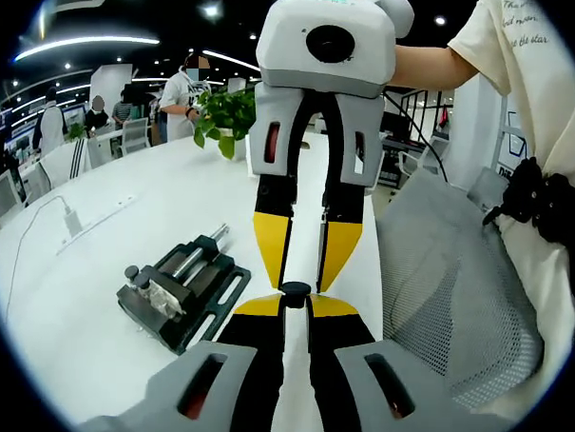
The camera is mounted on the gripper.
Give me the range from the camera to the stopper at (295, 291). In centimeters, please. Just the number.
11.8

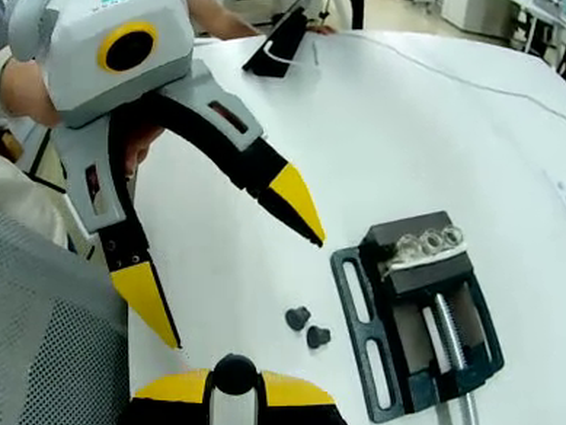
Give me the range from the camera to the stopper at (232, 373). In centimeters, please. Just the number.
11.5

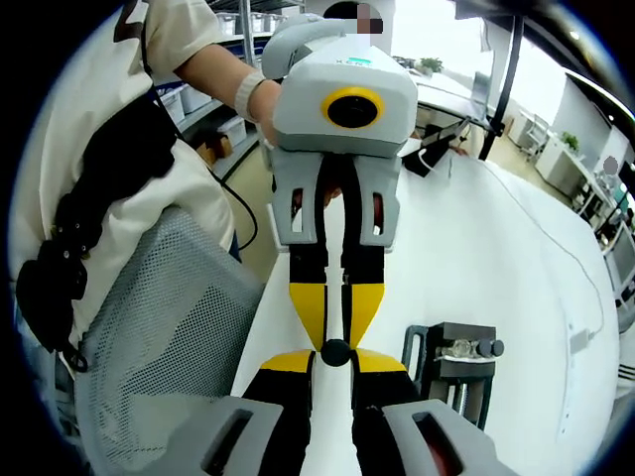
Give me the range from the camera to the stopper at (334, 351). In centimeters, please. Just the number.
11.6

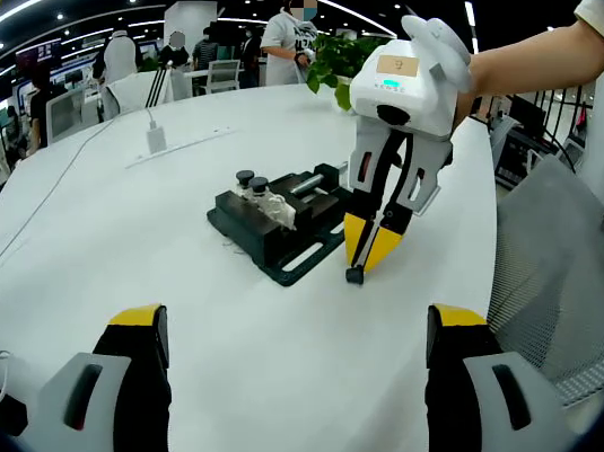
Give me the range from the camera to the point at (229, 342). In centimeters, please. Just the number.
16.0

